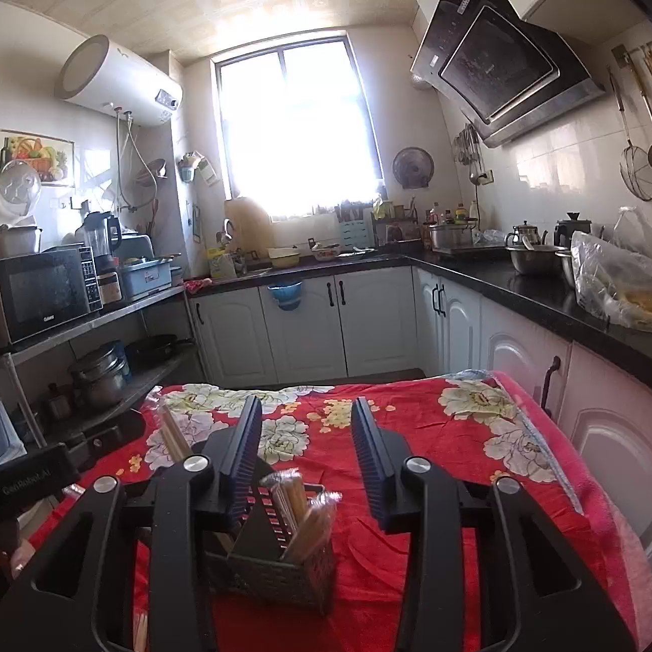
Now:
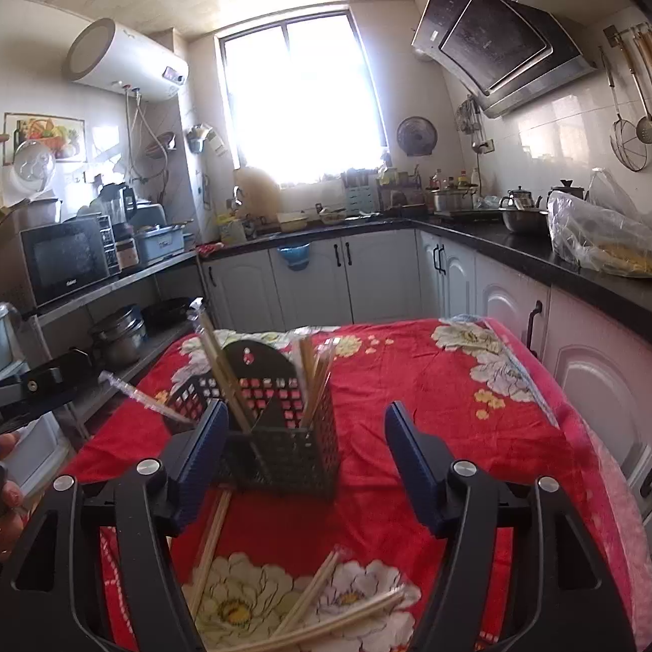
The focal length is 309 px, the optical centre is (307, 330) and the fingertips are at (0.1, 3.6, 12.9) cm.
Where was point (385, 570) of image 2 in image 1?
out of view
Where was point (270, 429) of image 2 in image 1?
[252, 559]
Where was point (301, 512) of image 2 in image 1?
[290, 625]
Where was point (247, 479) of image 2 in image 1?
[229, 587]
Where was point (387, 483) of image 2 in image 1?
[389, 600]
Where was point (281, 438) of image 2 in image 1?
[265, 567]
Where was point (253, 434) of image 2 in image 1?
[232, 560]
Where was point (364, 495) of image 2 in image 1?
[363, 611]
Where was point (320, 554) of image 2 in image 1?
out of view
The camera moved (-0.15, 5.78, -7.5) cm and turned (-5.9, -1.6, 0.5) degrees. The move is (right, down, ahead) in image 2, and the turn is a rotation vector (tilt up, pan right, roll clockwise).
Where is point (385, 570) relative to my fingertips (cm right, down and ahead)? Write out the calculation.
In image 1: out of view, so can't triangulate
Depth by eye ≈ 19.8 cm
Right of the camera ≈ 6.7 cm
Down from the camera ≈ 20.6 cm
Offset = (right, down, depth) - fingertips = (6.7, 20.6, 19.8) - (0.1, 3.6, 12.9) = (6.6, 17.0, 6.9) cm
If I closed now, would that point be between the fingertips? no
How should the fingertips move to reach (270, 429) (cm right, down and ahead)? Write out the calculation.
In image 1: (252, 559)
Lens distortion: too large to triangulate
Depth by eye ≈ 26.7 cm
Right of the camera ≈ -3.3 cm
Down from the camera ≈ 9.0 cm
Offset = (right, down, depth) - fingertips = (-3.3, 9.0, 26.7) - (0.1, 3.6, 12.9) = (-3.4, 5.4, 13.8) cm
If I closed now, would that point be between the fingertips? no
